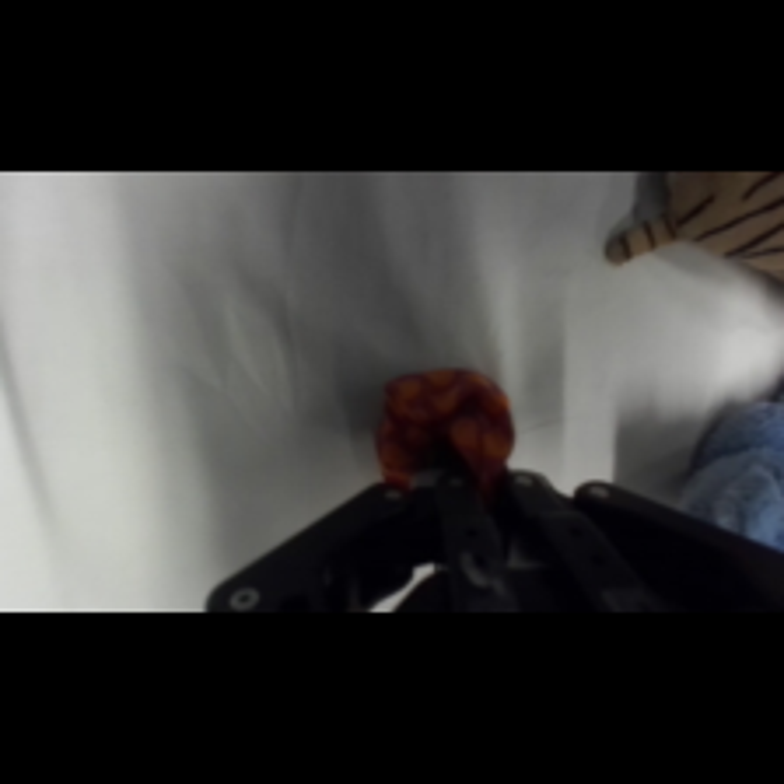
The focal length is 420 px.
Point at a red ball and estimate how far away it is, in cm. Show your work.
Position in the image: (446, 425)
Edge pixels: (380, 426), (513, 432)
Size in pixels = sqrt((513 - 380)^2 + (432 - 426)^2) = 133 px
True size: about 4.4 cm
Depth = focal length * true size / size in pixels = 420 * 4.4 / 133 = 13.9 cm
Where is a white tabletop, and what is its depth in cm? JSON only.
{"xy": [194, 351], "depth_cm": 15.2}
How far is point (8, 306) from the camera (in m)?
0.140
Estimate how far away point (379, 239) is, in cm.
15.5
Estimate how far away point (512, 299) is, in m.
0.168
